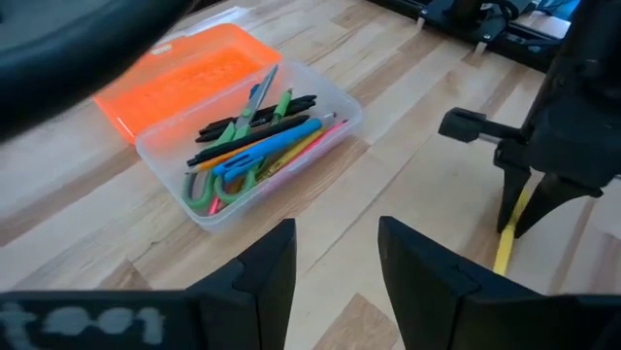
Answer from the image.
Prompt: Splitting the picture with one vertical line so the yellow marker located at (292, 154) and the orange lid located at (192, 64) land on different sides, which side gets the yellow marker located at (292, 154): left or right?
Response: right

Prompt: From the camera's view, is it false that the orange lid located at (192, 64) is to the right of the gripper?
Response: yes

